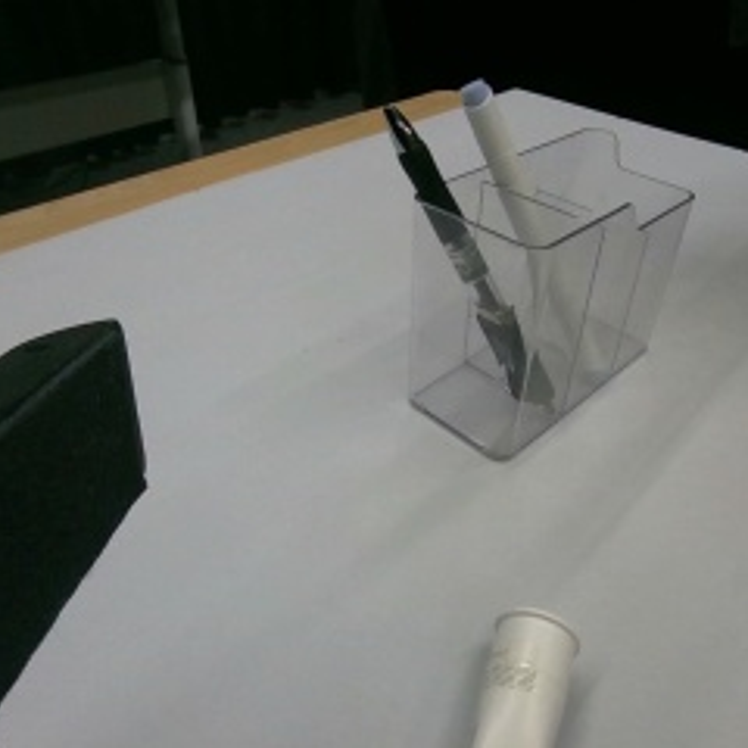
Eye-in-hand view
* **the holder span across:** 0.15 metres
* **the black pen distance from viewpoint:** 0.25 metres
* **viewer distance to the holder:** 0.24 metres
